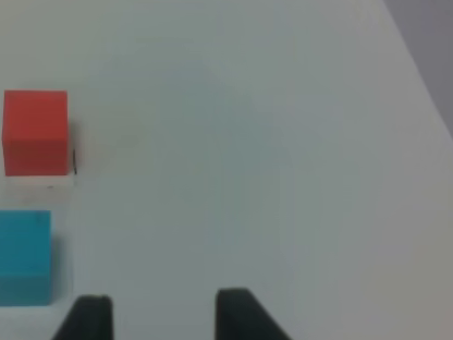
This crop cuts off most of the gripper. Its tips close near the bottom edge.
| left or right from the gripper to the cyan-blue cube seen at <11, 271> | Left |
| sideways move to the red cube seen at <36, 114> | Left: 2.2 inches |
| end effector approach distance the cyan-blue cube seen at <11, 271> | 8.1 inches |
